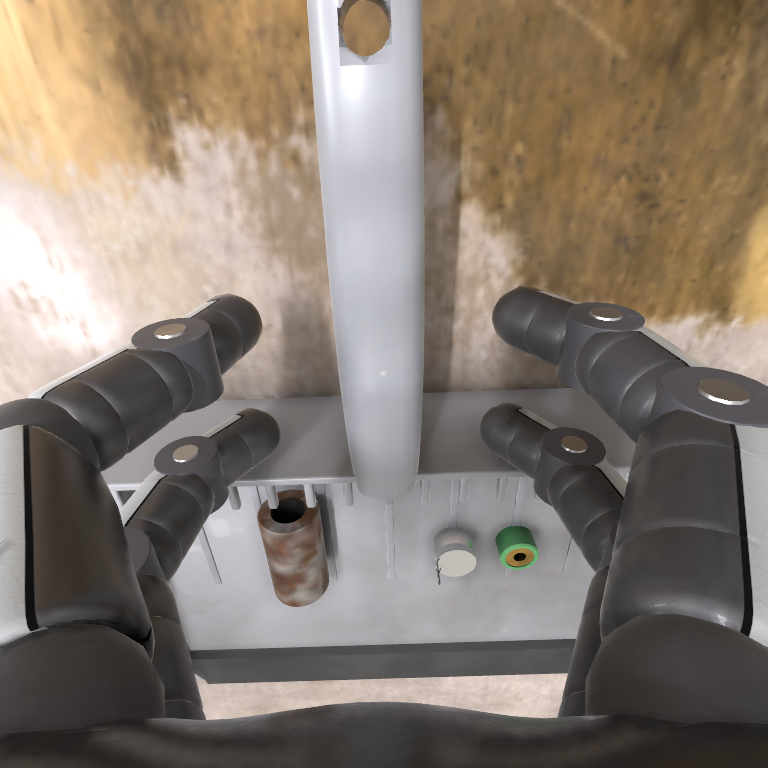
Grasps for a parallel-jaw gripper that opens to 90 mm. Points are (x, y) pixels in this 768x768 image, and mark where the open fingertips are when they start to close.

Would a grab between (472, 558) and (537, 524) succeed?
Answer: No

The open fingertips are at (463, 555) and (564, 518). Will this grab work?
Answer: No

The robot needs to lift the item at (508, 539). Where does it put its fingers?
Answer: [[479, 580], [552, 494]]

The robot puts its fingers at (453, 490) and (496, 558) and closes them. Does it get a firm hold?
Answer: No

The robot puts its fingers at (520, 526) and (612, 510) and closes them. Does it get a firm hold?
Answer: No

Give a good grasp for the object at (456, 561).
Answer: [[409, 551], [495, 539]]

